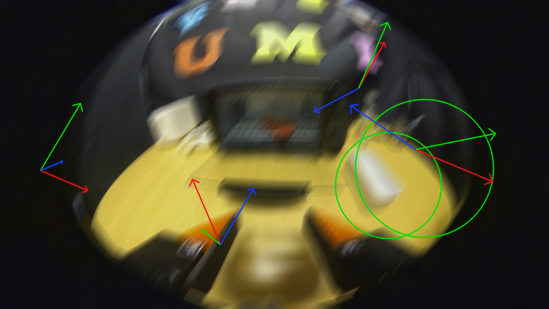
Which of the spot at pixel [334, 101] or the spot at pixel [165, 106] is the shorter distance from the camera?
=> The spot at pixel [334, 101].
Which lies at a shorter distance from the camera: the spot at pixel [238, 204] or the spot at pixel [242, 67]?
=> The spot at pixel [238, 204].
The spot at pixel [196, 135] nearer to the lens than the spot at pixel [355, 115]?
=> Yes.
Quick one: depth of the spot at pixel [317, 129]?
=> 31.1 centimeters.
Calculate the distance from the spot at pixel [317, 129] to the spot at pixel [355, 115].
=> 47.2 centimeters.
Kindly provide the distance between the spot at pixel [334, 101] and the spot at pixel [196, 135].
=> 45.8 centimeters.
